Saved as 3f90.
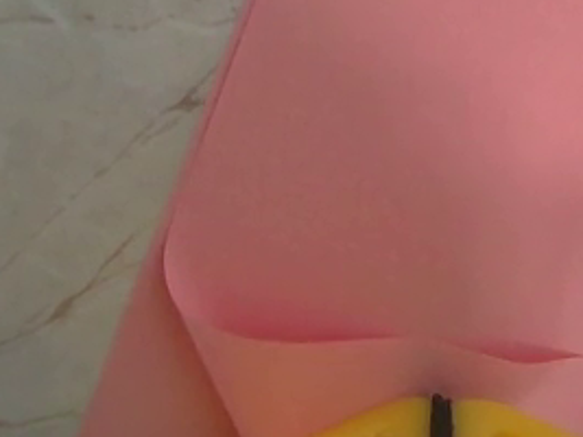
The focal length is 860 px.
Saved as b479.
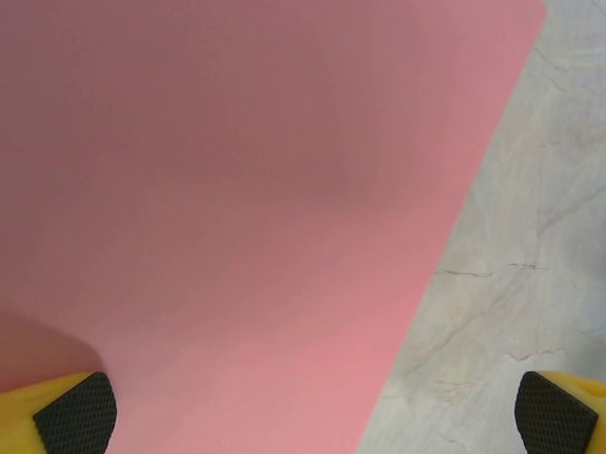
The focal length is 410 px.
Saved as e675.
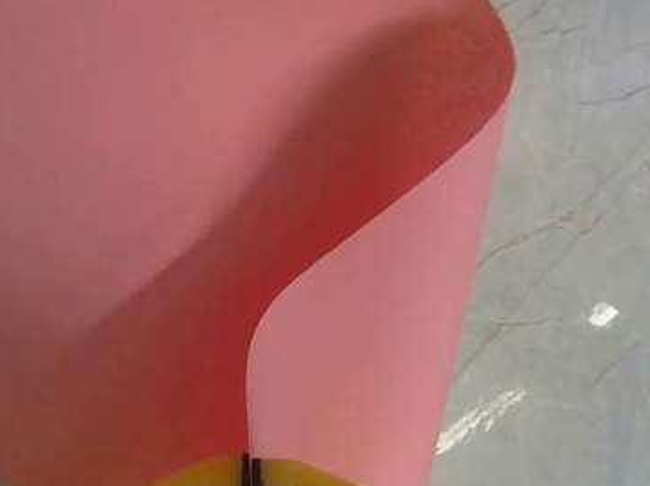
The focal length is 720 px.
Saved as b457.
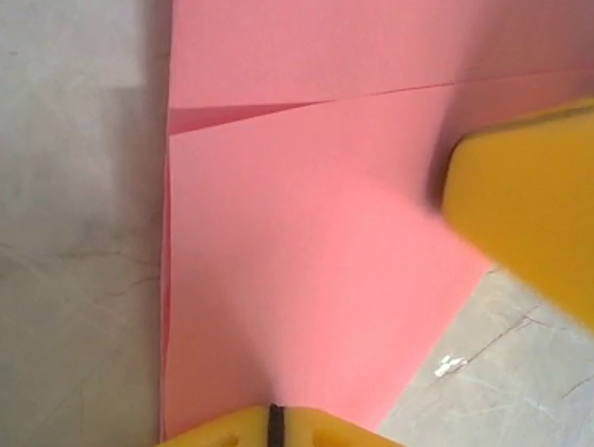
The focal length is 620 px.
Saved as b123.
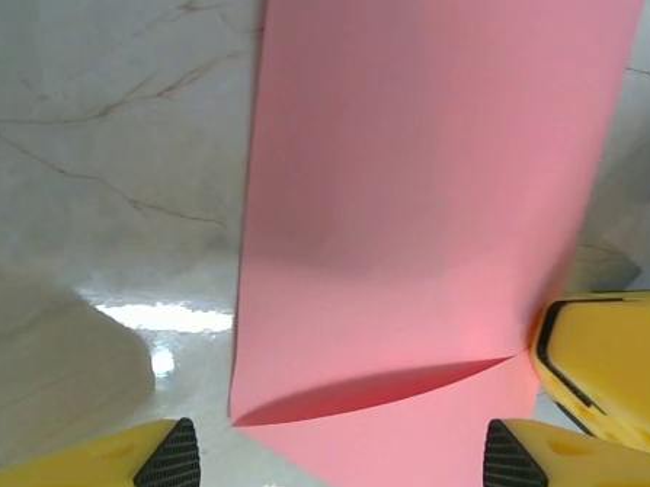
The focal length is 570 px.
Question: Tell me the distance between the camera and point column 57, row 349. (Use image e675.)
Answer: 3.4 inches

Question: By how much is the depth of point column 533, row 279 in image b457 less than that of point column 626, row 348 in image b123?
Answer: 1.4 inches

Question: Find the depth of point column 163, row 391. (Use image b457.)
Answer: 3.2 inches

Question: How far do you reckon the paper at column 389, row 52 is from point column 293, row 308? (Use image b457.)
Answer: 1.5 inches

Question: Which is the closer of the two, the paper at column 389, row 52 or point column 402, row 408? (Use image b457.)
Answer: The paper at column 389, row 52

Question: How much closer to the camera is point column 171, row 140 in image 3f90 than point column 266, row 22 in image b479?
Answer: 1.1 inches

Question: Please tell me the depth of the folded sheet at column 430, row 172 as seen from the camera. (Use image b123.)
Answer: 4.6 inches

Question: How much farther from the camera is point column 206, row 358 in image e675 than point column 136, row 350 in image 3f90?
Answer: 0.9 inches

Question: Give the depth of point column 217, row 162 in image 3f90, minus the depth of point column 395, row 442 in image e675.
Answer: -1.7 inches

